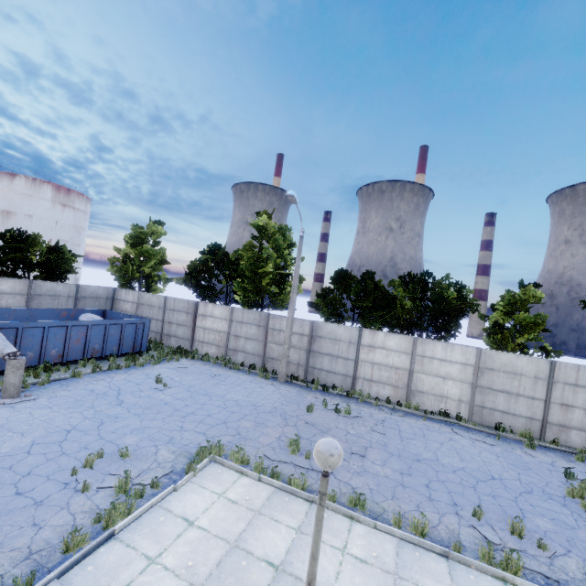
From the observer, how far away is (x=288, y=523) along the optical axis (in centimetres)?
648

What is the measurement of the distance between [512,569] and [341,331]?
11783 millimetres

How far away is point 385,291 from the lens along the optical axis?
782 inches

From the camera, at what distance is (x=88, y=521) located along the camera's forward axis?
19.1ft

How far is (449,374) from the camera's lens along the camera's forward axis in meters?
15.0

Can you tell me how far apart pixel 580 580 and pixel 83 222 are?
2494 inches

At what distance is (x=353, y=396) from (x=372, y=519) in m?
9.01

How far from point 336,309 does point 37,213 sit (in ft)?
161

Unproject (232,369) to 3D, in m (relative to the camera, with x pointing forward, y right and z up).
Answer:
(18.19, -3.78, -4.75)

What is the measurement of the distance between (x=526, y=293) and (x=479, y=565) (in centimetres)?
1662

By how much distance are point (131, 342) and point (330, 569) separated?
16435 mm

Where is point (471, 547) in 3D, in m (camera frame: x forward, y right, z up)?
(6.52, 3.96, -5.65)

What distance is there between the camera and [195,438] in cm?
951

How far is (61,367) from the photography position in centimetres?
1434

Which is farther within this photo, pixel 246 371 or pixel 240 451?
pixel 246 371

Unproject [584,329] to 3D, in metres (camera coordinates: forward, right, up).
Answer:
(68.06, 67.74, -8.40)

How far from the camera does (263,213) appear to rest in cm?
2136

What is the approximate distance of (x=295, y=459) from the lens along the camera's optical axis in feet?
29.7

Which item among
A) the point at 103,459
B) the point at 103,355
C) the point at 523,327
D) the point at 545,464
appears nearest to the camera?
the point at 103,459

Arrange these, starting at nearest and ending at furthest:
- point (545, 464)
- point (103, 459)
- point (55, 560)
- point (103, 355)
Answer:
point (55, 560)
point (103, 459)
point (545, 464)
point (103, 355)

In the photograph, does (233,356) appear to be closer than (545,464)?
No

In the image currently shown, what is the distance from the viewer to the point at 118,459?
7.86m

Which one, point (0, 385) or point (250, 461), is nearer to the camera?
point (250, 461)
